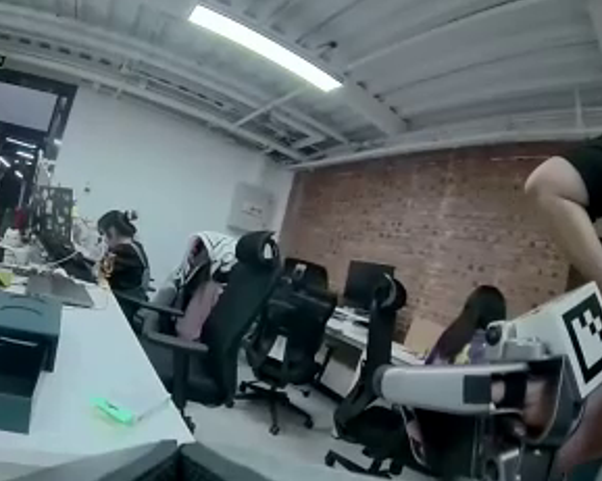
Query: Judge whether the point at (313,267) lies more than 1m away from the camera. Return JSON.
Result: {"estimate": true}
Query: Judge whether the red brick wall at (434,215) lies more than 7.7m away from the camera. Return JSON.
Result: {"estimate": false}
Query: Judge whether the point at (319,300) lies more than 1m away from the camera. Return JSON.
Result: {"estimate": true}
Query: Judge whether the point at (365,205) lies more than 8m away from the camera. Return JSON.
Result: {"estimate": false}
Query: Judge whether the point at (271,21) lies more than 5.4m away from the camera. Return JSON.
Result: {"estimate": false}
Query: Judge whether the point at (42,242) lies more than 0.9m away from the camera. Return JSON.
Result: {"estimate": true}
